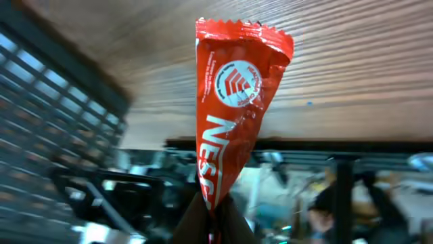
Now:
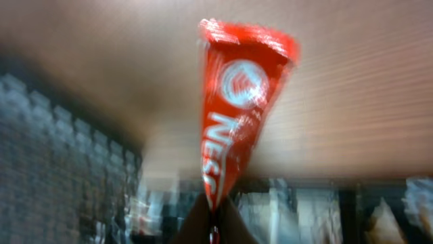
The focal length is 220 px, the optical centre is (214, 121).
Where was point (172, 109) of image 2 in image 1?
[164, 63]
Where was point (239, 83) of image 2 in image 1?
moved
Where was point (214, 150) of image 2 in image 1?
moved
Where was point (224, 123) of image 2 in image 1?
moved
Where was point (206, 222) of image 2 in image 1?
on the gripper
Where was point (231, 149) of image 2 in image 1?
moved
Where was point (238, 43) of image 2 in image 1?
moved
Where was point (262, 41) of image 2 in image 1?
moved
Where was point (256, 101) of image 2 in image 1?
moved
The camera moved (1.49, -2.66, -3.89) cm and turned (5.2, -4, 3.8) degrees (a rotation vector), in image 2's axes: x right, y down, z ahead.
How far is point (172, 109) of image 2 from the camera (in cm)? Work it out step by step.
Same point in image 1: (164, 63)
Lens distortion: small
With the camera's turn undone = (164, 63) rotated by (-5.2, 4, -3.8) degrees = (178, 87)
Shift in y = 87 - 109 = -22 px
Pixels from centre = 87 - 121 = -34 px
Depth = (focal length * move down - pixels from centre * move ahead) / shift = (220 * (-2.66) - (-34) * (-3.89)) / (-22) = (-585.2 - 132.26) / (-22) = -717.46 / (-22) = 32.6 cm
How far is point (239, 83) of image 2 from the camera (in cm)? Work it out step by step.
Same point in image 1: it moved, so can't triangulate
Estimated depth ≈ 7.9 cm
